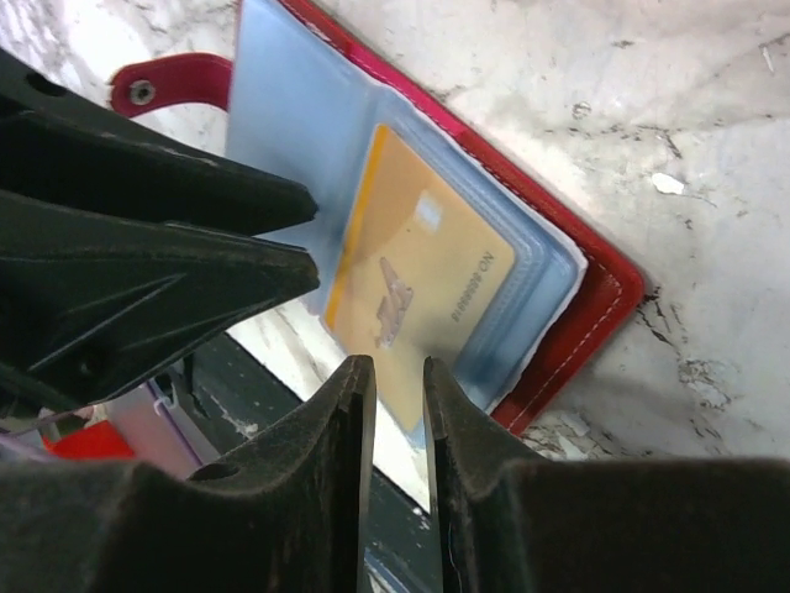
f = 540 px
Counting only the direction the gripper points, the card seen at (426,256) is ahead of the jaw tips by 2 centimeters.
